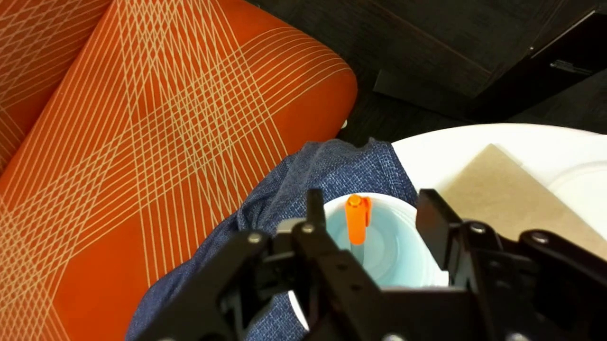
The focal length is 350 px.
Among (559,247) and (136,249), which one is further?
(136,249)

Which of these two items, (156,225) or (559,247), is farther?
(156,225)

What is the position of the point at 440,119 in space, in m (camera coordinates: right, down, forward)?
(0.387, -0.149, 1.004)

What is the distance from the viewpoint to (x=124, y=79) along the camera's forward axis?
0.65 m

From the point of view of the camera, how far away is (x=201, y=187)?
61.7 cm

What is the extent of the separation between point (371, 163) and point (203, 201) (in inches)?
15.03

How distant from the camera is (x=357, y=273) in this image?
3.68 inches

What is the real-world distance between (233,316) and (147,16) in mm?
704

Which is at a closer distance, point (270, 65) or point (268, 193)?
point (268, 193)

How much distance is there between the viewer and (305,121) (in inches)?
24.82

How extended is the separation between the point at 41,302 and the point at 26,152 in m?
0.28

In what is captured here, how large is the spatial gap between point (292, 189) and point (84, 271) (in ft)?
1.66

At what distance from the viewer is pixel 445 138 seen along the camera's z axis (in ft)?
1.05

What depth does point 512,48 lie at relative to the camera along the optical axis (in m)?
1.00

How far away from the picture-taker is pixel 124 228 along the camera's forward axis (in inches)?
24.73

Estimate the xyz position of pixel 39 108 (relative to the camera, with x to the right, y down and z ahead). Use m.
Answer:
(-0.503, -0.119, 0.656)

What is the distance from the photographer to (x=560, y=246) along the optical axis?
0.369ft

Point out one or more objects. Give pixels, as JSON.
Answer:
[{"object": "orange marker", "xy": [357, 220]}]
